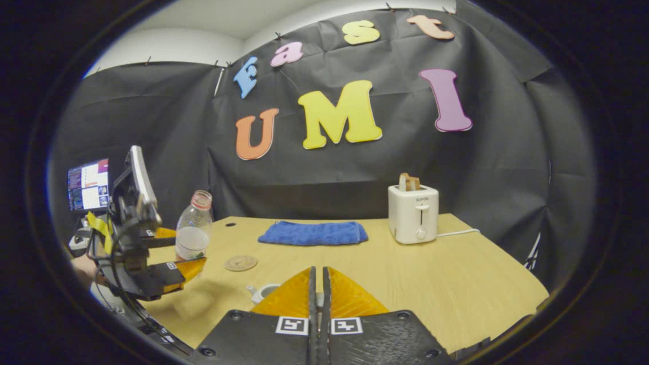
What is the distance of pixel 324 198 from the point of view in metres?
0.877

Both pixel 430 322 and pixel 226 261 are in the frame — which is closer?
pixel 430 322

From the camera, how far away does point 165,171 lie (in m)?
0.967

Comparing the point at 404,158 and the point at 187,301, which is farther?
the point at 404,158

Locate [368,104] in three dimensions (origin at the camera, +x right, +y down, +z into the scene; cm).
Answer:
(19.0, -38.8, 74.7)

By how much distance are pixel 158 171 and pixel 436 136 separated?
1.600 meters

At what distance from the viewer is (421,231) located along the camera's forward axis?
452 millimetres

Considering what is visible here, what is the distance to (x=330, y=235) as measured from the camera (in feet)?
1.891

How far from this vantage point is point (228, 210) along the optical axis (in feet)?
3.998

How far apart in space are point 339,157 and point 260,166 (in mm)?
487

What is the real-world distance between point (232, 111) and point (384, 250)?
1404mm

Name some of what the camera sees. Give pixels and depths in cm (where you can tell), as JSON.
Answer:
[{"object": "white toaster", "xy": [417, 213], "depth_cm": 45.8}, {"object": "screen", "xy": [87, 184]}, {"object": "round coaster", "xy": [241, 262], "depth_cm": 42.4}, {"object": "bottle", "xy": [193, 229], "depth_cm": 22.5}, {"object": "teapot", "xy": [262, 290], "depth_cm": 23.1}, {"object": "blue cloth", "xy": [313, 233], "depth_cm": 60.5}]

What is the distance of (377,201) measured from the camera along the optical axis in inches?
30.60

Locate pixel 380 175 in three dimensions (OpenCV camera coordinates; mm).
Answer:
(232, -38, 752)

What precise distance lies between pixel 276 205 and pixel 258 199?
0.450 ft

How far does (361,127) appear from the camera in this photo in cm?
77.0

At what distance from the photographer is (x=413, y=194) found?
1.536 ft

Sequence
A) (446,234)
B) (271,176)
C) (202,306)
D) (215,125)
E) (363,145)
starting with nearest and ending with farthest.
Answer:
(202,306), (446,234), (363,145), (271,176), (215,125)
